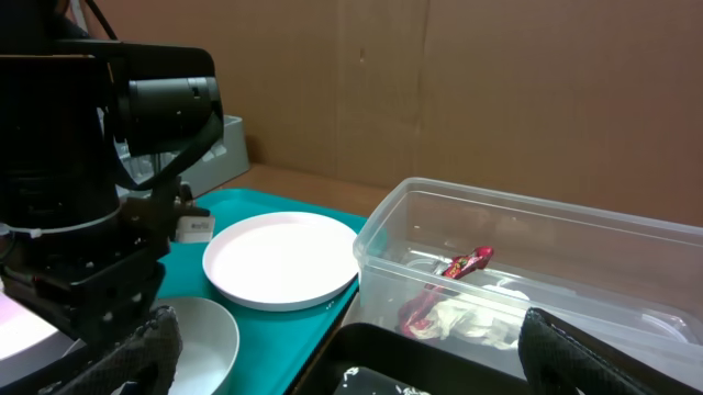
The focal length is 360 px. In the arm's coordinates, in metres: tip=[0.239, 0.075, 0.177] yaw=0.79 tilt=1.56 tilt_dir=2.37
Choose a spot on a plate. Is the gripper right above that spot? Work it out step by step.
Plate: pixel (283, 258)
Spot straight below the gripper: below the picture
Gap right in the picture: about -0.074 m
Gap up in the picture: about 0.286 m
Picture right, in the arm's axes = (cos(yaw), sin(yaw)) = (cos(0.79), sin(0.79)) = (0.704, 0.710)
Picture up, in the arm's axes = (-sin(yaw), cos(yaw)) = (-0.710, 0.704)
Move = gap right * picture right + gap up * picture up = -0.074 * (0.704, 0.710) + 0.286 * (-0.710, 0.704) = (-0.255, 0.149) m
Target = tip + move = (0.239, 0.075) + (-0.255, 0.149) = (-0.016, 0.224) m
Length of the move = sqrt((-0.255)^2 + 0.149^2) = 0.295 m
Lined up (within 0.02 m)? 0.295 >= 0.02, so no
